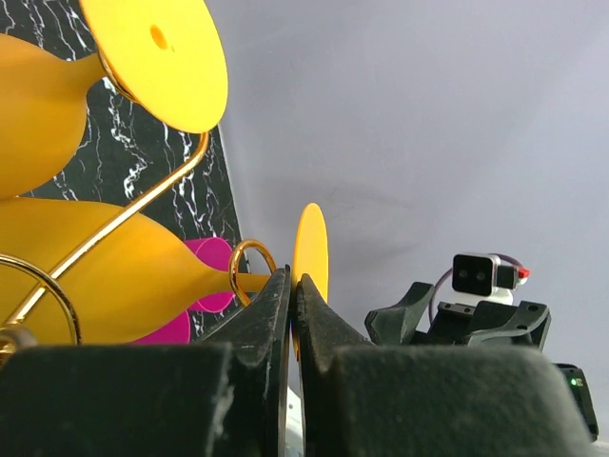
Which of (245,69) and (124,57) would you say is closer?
(124,57)

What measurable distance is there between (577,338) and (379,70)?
0.543m

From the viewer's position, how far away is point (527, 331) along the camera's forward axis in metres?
0.286

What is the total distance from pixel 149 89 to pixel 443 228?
1.944ft

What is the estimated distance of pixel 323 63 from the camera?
0.651 metres

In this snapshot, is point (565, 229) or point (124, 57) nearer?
point (124, 57)

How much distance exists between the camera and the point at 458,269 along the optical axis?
0.392 metres

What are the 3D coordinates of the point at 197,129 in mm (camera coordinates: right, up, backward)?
(-38, 39, -141)

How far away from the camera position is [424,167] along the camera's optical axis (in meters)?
0.619

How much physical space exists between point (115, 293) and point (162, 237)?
36 millimetres

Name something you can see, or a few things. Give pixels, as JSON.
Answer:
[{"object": "yellow wine glass", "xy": [114, 281]}]

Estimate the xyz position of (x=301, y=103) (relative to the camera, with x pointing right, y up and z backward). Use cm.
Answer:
(0.7, 23.4, -68.3)

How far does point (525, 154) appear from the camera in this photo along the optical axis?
0.552 metres

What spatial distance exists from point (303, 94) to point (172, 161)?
0.866 ft

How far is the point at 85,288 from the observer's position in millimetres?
157

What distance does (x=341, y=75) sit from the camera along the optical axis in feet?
2.108

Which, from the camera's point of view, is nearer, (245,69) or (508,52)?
(508,52)

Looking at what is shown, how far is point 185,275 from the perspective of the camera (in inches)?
6.97
